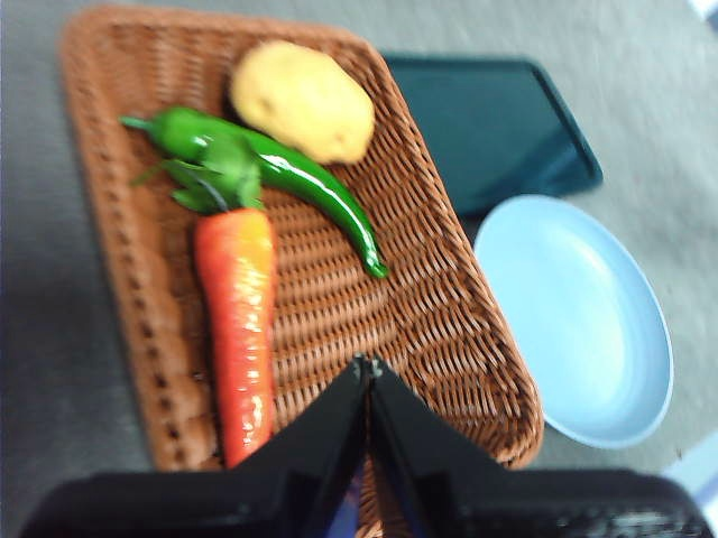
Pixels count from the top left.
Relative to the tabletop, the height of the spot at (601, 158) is 0 mm.
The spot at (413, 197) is 49 mm above the tabletop.
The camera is 281 mm above the tabletop.
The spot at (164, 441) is 64 mm above the tabletop.
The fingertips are 164 mm off the tabletop.
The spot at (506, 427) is 53 mm above the tabletop.
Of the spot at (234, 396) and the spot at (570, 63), the spot at (234, 396) is higher.
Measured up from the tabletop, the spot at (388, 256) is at 22 mm.
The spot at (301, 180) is 35 mm above the tabletop.
